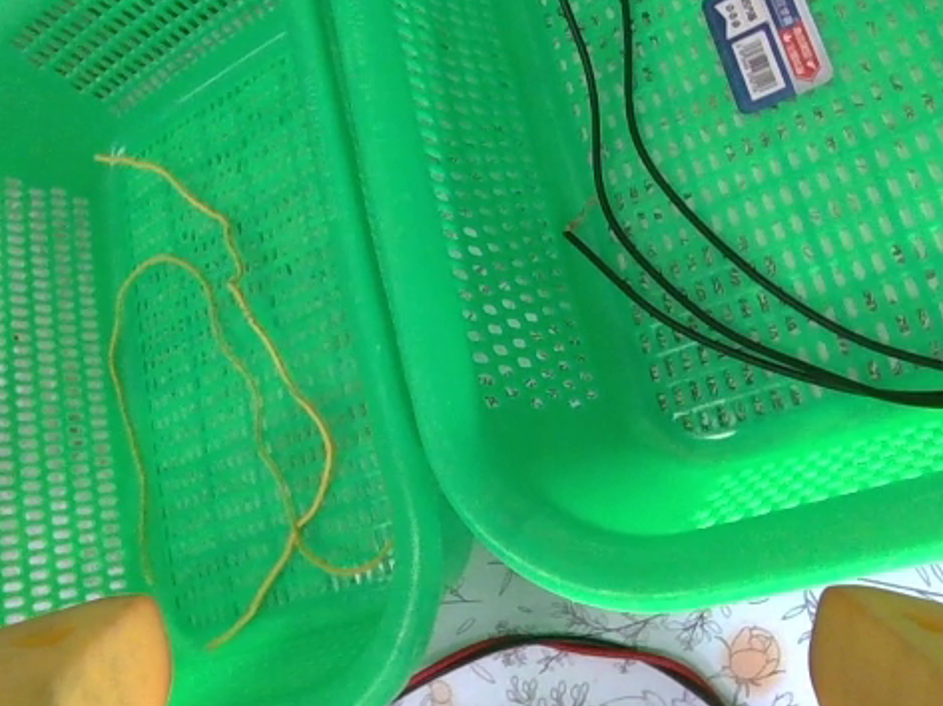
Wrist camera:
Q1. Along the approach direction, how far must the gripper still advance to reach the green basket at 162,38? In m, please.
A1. 0.383 m

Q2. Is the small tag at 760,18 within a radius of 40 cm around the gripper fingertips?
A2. Yes

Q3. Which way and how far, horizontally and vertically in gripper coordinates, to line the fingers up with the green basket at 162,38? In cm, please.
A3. Left: 17.2 cm / up: 3.8 cm

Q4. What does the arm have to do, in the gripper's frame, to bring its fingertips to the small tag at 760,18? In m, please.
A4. Right: 0.108 m / up: 0.055 m / forward: 0.248 m

